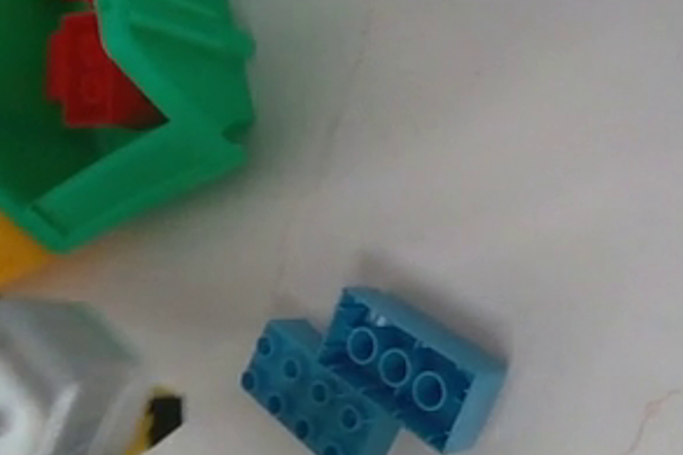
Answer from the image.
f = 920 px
Which side of the image, left or right, is farther from the green container at (66, 180)? Answer: right
Suppose a hand passes sideways just in front of the lens, blocking the blue brick at (388, 348) earlier than the red lego at (87, 85). From which side, right or left, did it enter? Answer: right
A guess about which side of the red lego at (87, 85) the blue brick at (388, 348) is on turned out correct. Which side was guessed, right or left? Answer: right
If a claw at its widest opening fit the blue brick at (388, 348) with no room to spare, could it pick up the green container at (66, 180)? Answer: no
Suppose the green container at (66, 180) and a cup placed at the exact middle of the image trade positions. Which way does the cup travel, left or right? Answer: left
If a gripper can open just wide enough to grasp the blue brick at (388, 348), can it open wide enough to grasp the green container at (66, 180)? Answer: no
